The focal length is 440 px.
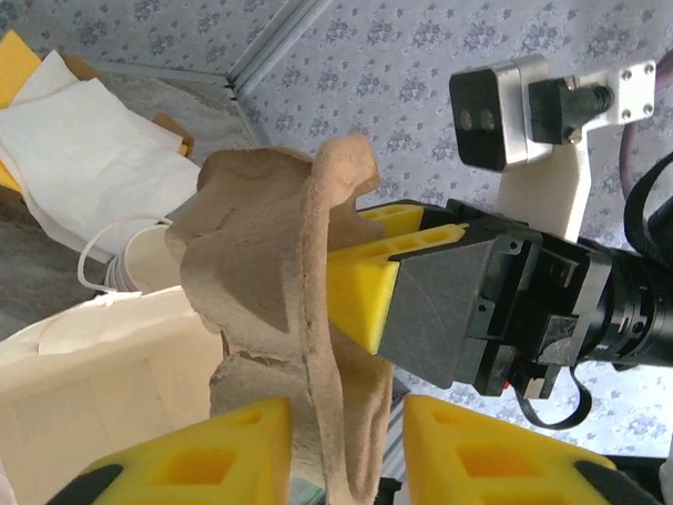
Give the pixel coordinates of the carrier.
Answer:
(267, 244)

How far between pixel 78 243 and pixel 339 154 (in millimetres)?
476

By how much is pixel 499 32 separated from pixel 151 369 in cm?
66.8

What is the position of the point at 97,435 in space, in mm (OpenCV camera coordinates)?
(-254, 194, 457)

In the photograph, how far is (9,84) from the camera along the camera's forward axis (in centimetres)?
48.8

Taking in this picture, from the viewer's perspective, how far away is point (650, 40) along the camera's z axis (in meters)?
0.546

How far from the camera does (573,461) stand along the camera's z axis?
0.202ft

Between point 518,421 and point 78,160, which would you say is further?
point 518,421

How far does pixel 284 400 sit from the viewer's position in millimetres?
87

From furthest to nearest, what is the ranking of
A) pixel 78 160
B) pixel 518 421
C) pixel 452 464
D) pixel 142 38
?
pixel 518 421
pixel 142 38
pixel 78 160
pixel 452 464

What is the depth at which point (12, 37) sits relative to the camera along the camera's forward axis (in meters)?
0.499

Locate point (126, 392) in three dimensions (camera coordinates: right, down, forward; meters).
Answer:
(-0.241, 0.160, 0.496)

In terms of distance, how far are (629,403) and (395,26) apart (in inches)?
27.55

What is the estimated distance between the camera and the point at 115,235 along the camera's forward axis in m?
0.495

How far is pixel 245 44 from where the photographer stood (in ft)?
2.763

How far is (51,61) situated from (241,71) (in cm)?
40.6

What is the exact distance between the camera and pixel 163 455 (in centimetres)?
6.7

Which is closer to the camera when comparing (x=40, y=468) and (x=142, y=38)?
(x=40, y=468)
